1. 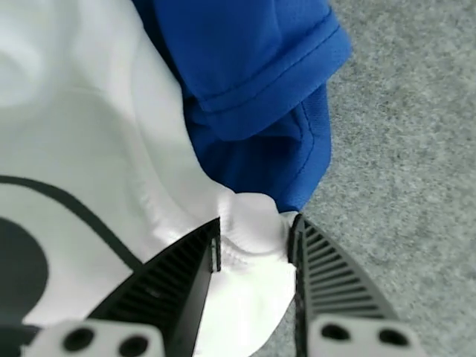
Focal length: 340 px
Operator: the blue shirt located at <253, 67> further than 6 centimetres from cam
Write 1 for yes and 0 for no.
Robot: 1
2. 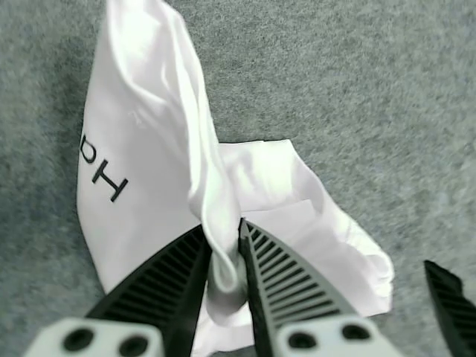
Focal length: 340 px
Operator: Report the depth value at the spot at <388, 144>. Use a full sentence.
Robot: From where the picture was taken, the spot at <388, 144> is about 24.1 centimetres away.
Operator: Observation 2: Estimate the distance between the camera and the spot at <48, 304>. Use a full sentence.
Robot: The camera is separated from the spot at <48, 304> by 22.1 centimetres.
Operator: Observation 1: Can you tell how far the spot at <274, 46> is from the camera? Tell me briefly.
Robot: The spot at <274, 46> sits 11.2 centimetres from the camera.
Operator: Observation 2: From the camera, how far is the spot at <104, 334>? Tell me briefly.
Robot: The spot at <104, 334> is at a depth of 7.1 centimetres.
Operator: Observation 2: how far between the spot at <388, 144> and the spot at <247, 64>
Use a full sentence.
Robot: Going straight from the spot at <388, 144> to the spot at <247, 64> covers 11.7 centimetres.
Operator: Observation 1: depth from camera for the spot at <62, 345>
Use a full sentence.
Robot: The estimated depth of the spot at <62, 345> from the camera is 7.8 centimetres.
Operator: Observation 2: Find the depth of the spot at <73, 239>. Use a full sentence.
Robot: From where the picture was taken, the spot at <73, 239> is about 22.8 centimetres away.
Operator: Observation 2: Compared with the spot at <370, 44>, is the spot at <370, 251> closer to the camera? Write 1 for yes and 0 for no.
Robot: 1
